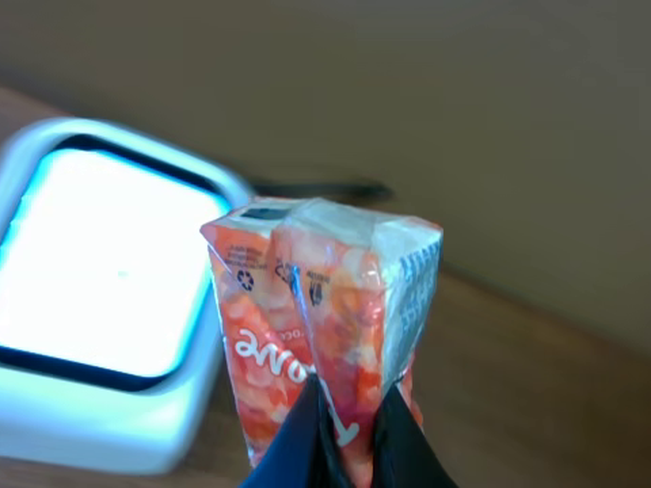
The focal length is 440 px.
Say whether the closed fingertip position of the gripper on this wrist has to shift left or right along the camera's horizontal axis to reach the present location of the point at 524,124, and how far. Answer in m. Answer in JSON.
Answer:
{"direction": "right", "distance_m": 0.097}

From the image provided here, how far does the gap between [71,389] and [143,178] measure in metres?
0.08

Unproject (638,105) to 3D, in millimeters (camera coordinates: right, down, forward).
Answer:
(148, -66, 197)

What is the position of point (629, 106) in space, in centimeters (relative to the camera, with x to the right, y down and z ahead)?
(14.5, -6.5, 19.8)

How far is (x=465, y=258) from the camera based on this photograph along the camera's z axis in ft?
1.08

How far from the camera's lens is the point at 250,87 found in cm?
23.8

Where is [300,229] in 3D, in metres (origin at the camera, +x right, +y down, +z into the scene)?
(-0.005, -0.003, 0.086)

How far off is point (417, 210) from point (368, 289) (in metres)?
0.23

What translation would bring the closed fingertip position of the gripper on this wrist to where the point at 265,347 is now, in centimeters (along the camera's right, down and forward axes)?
(-1.9, -1.2, 0.1)

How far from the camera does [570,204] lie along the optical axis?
0.26 metres

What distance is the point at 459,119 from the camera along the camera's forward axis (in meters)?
0.23

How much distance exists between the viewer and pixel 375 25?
0.637ft

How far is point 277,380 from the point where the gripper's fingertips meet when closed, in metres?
0.02

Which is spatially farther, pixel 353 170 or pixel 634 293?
pixel 634 293

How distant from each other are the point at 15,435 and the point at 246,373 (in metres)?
0.12

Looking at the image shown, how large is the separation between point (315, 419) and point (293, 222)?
3.7 centimetres

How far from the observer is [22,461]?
18.9 cm

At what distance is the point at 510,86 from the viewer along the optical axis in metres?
0.20

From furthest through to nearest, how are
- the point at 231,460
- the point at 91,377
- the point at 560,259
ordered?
the point at 560,259
the point at 231,460
the point at 91,377

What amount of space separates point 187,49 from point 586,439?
0.38m

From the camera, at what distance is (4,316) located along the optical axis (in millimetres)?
149

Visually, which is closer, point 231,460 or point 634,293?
point 231,460

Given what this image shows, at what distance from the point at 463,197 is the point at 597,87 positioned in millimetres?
99

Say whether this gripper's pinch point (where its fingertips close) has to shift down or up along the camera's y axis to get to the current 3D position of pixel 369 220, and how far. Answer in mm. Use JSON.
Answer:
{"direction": "up", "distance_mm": 40}

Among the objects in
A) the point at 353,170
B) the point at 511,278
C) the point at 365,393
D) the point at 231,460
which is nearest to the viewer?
the point at 365,393

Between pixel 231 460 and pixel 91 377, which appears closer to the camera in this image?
pixel 91 377

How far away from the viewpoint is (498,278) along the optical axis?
13.51 inches
